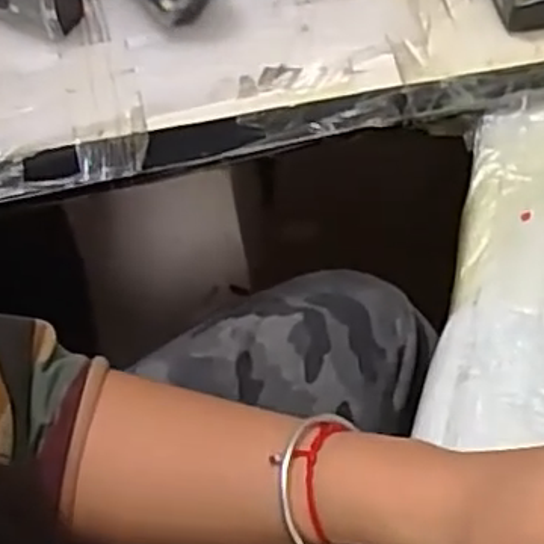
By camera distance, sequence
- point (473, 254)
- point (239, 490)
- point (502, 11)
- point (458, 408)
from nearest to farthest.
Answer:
1. point (239, 490)
2. point (458, 408)
3. point (473, 254)
4. point (502, 11)

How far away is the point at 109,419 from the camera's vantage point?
37.3 centimetres

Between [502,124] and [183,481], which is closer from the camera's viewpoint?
[183,481]

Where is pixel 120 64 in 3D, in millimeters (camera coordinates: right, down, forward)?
(-88, -121, 501)

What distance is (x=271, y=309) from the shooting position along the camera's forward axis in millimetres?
554

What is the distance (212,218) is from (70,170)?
912mm

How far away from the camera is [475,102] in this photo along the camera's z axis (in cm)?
48.4

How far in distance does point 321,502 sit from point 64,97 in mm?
273

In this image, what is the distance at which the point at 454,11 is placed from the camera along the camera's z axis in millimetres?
530

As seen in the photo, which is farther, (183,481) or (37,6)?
(37,6)

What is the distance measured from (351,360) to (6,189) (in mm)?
220

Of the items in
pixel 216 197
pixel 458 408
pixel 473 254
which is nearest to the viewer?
pixel 458 408

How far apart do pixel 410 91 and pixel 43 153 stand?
205 millimetres

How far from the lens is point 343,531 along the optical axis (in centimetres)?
33.6

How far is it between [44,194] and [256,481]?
7.98 inches

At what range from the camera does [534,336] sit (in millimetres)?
410

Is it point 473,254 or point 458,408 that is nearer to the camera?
point 458,408

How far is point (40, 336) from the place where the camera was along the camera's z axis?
0.396m

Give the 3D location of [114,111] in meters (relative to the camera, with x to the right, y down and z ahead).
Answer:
(-0.087, -0.089, 0.479)

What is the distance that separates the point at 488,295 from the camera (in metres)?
0.426

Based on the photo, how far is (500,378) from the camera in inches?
15.82

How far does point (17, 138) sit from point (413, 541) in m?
0.296

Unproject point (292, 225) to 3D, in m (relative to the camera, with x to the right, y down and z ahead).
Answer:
(0.025, -0.057, 1.070)
